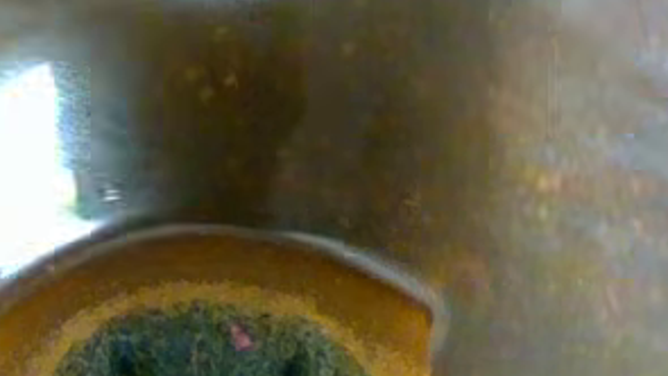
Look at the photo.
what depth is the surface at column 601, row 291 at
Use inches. 4.1 in
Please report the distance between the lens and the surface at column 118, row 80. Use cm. 8.7 cm
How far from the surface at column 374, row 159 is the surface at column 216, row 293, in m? 0.027 m
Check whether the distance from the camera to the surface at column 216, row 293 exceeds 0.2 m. no
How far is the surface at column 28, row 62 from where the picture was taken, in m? 0.085 m
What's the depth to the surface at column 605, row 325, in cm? 10.5 cm
